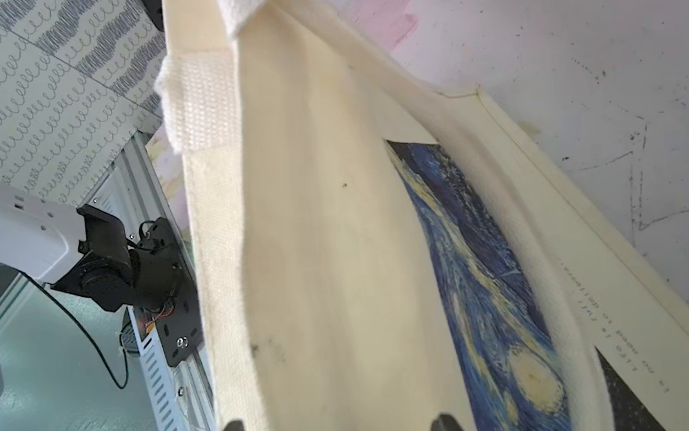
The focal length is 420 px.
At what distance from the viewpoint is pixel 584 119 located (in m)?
0.35

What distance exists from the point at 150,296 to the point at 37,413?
0.33 meters

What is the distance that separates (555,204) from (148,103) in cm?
65.3

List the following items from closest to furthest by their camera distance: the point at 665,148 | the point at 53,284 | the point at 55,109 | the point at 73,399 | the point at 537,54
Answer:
1. the point at 665,148
2. the point at 537,54
3. the point at 53,284
4. the point at 73,399
5. the point at 55,109

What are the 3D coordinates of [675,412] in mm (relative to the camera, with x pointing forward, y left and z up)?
(266, -201, -111)

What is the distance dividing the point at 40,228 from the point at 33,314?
46.2 cm

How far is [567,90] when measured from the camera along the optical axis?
0.36 metres

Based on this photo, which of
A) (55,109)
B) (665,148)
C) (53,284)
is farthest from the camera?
(55,109)

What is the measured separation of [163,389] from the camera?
51.2 cm

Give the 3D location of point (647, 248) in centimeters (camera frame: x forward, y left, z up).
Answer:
(30.1, -21.1, -2.1)

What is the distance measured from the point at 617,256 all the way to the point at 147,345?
20.88 inches

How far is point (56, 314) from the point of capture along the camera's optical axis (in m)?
0.69

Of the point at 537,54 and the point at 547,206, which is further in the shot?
the point at 537,54

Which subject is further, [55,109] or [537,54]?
[55,109]

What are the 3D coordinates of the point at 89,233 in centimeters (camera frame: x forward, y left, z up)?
(44.6, 27.4, -1.7)

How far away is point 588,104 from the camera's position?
347mm

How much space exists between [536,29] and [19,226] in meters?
0.50

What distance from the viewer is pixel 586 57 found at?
1.172 ft

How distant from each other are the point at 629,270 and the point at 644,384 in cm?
6.9

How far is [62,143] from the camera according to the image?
67.9cm

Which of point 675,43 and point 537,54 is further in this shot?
point 537,54

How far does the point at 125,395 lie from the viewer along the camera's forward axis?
546 mm

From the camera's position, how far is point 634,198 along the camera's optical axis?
1.027 ft
